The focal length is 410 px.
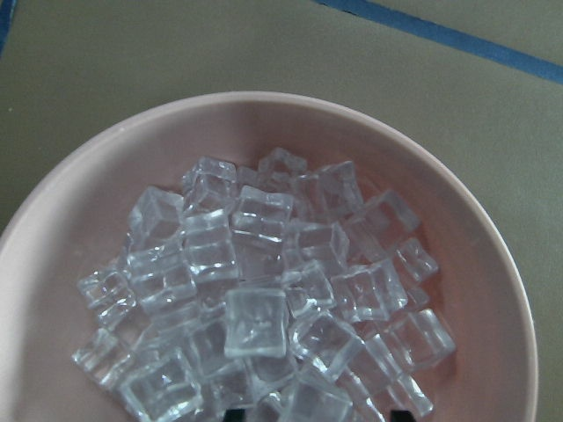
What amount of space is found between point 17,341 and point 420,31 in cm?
25.4

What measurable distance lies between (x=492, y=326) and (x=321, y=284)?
69 mm

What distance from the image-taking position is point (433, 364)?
18.3cm

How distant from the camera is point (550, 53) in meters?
0.24

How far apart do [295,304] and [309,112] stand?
0.275 feet

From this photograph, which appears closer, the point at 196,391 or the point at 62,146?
the point at 196,391

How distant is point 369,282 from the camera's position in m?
0.18

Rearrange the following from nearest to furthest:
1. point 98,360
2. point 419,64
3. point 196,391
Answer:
point 196,391
point 98,360
point 419,64

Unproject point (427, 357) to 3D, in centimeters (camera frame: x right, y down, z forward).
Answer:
(6.6, 6.7, 18.3)

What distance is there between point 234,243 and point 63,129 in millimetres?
136

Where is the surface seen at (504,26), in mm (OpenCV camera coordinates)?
(130, -107, 237)

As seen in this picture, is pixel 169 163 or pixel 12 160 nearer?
pixel 169 163

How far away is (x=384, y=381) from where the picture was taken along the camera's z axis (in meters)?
0.18

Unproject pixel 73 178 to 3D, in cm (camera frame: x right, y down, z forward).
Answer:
(-7.6, -1.1, 14.7)

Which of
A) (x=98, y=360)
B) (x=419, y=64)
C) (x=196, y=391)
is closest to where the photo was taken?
(x=196, y=391)

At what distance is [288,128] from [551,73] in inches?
7.07

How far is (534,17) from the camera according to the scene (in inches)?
9.33

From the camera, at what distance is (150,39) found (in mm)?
238

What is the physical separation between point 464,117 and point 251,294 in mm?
164

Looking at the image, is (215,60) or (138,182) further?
(215,60)

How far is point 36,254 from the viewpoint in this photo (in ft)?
0.52

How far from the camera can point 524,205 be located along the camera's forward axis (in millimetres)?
239

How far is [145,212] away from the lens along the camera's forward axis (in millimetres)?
186
